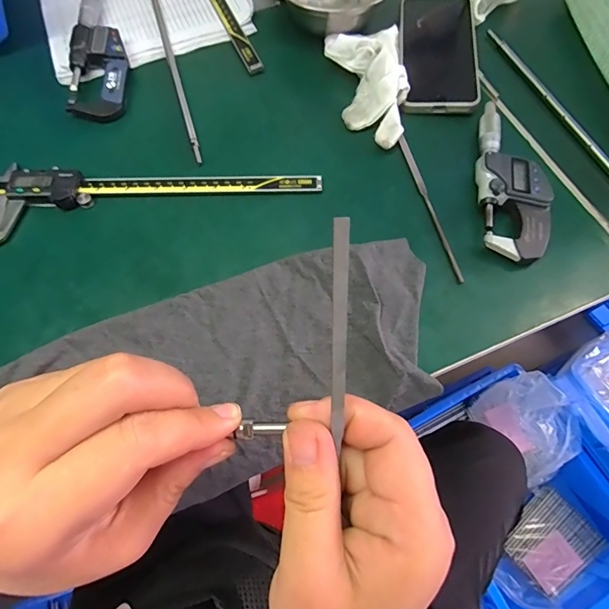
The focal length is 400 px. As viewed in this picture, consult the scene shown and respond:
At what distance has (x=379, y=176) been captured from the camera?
14.07 inches

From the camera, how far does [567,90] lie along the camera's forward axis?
1.374 feet

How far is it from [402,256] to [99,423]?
25.8 centimetres

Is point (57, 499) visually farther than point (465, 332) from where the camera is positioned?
No

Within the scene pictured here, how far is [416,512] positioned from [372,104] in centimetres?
35.1

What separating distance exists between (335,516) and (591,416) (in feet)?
2.51

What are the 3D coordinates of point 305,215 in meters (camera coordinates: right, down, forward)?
(0.001, -0.077, 0.344)

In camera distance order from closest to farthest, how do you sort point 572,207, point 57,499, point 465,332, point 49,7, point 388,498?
point 57,499 < point 388,498 < point 465,332 < point 572,207 < point 49,7

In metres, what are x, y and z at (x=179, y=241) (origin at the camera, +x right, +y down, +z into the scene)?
(-0.107, -0.054, 0.342)

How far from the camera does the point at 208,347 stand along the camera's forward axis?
0.30 metres

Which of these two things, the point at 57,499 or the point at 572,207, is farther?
the point at 572,207

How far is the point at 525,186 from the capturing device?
32.3 centimetres

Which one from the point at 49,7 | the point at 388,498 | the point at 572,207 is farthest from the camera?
the point at 49,7

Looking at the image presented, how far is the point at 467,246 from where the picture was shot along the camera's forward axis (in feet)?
1.09

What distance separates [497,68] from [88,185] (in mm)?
428

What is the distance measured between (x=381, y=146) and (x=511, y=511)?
440mm

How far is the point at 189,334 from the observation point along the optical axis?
29.9 cm

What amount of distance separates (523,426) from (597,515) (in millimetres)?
296

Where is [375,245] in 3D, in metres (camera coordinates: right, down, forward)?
(0.057, -0.047, 0.321)

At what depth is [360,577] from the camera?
0.444 feet

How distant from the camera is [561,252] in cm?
32.9

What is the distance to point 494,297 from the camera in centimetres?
31.3

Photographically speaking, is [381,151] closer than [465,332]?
No
